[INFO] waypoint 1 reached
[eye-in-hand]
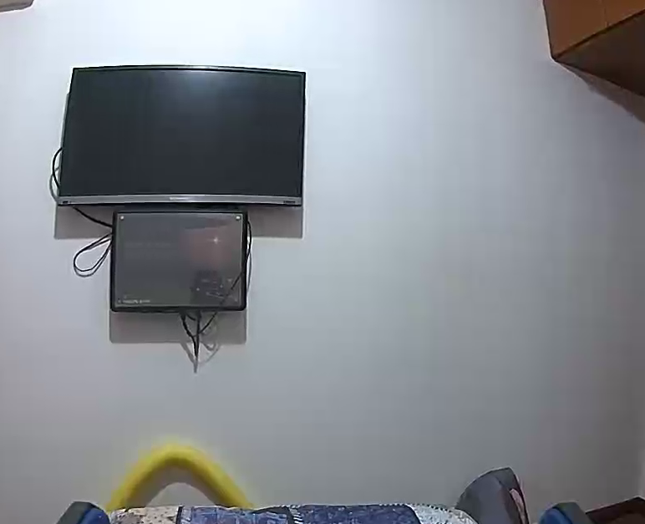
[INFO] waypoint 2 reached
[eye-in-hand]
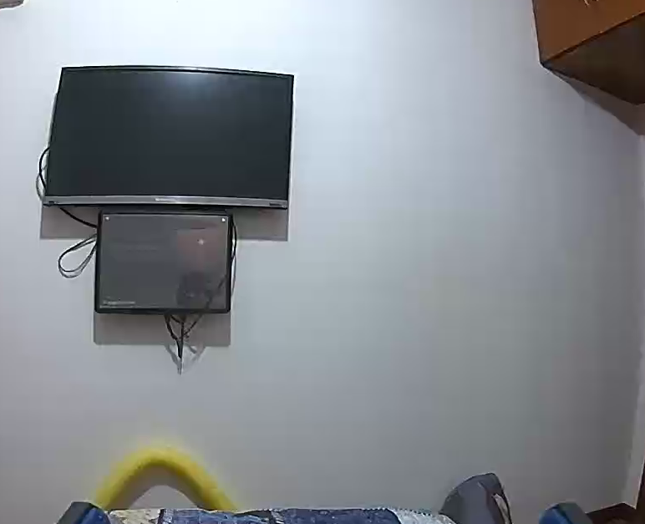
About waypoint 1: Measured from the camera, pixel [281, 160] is 1.53 meters away.
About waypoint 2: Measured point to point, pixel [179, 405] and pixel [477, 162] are 1.32 meters apart.
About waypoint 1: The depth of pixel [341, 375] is 1.60 meters.
